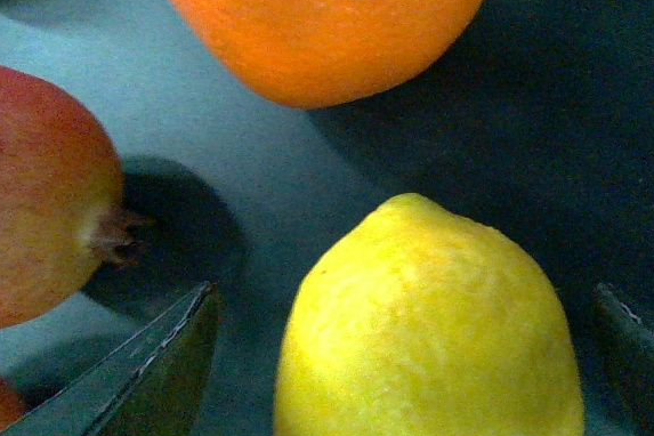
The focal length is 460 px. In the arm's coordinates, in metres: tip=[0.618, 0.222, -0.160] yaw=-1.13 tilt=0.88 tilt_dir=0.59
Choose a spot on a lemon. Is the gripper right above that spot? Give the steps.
Lemon: at (427, 342)
Spot straight below the gripper: (399, 300)
Gap right in the image ≈ 0.007 m
Gap up in the image ≈ -0.011 m
Image right, in the arm's axes = (cos(yaw), sin(yaw)) = (cos(-1.13), sin(-1.13)) = (0.427, -0.904)
Image up, in the arm's axes = (-sin(yaw), cos(yaw)) = (0.904, 0.427)
Move = gap right · image right + gap up · image up = 0.007 · (0.427, -0.904) + (-0.011) · (0.904, 0.427) = (-0.007, -0.011) m
Target = tip + move = (0.618, 0.222) + (-0.007, -0.011) = (0.611, 0.211) m
Distance to move = √((-0.007)² + (-0.011)²) = 0.013 m
Lined up (within 0.02 m)? 0.013 < 0.02, so yes
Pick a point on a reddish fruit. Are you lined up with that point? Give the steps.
Reddish fruit: at (45, 206)
Spot straight below the gripper: (399, 300)
Gap right in the image ≈ -0.078 m
Gap up in the image ≈ 0.019 m
Image right, in the arm's axes = (cos(yaw), sin(yaw)) = (cos(-1.13), sin(-1.13)) = (0.427, -0.904)
Image up, in the arm's axes = (-sin(yaw), cos(yaw)) = (0.904, 0.427)
Move = gap right · image right + gap up · image up = -0.078 · (0.427, -0.904) + 0.019 · (0.904, 0.427) = (-0.016, 0.079) m
Target = tip + move = (0.618, 0.222) + (-0.016, 0.079) = (0.602, 0.301) m
Distance to move = √((-0.016)² + 0.079²) = 0.081 m
Lined up (within 0.02 m)? 0.081 ≥ 0.02, so no
